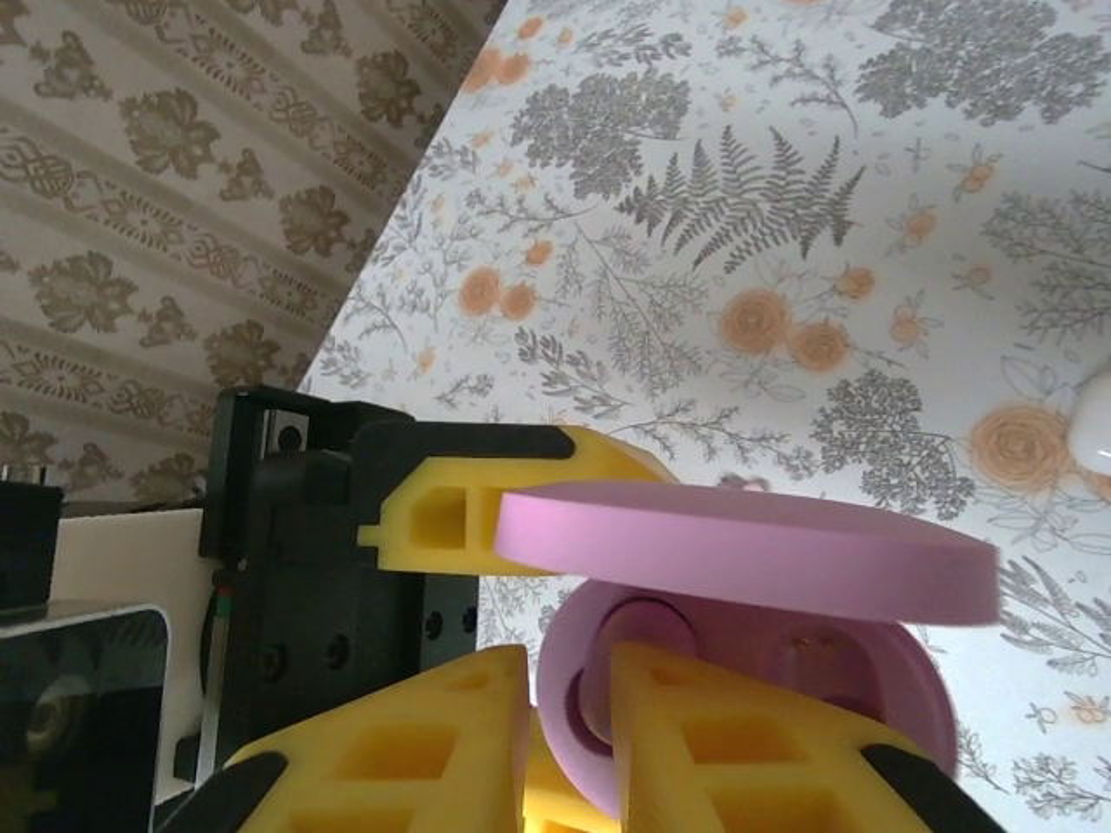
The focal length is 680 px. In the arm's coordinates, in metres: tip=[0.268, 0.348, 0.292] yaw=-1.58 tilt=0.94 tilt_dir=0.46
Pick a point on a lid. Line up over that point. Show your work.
Lid: pixel (731, 545)
Spot straight below the gripper: (606, 673)
Gap right in the image ≈ 0.031 m
Gap up in the image ≈ 0.011 m
Image right, in the arm's axes = (cos(yaw), sin(yaw)) = (cos(-1.58), sin(-1.58)) = (-0.009, -1.000)
Image up, in the arm's axes = (-sin(yaw), cos(yaw)) = (1.000, -0.009)
Move = gap right × image right + gap up × image up = 0.031 × (-0.009, -1.000) + 0.011 × (1.000, -0.009) = (0.011, -0.031) m
New position = tip + move = (0.268, 0.348) + (0.011, -0.031) = (0.279, 0.317) m
Length of the move = √(0.011² + (-0.031)²) = 0.033 m
Lined up to begin with (within 0.02 m)? 0.033 ≥ 0.02, so no
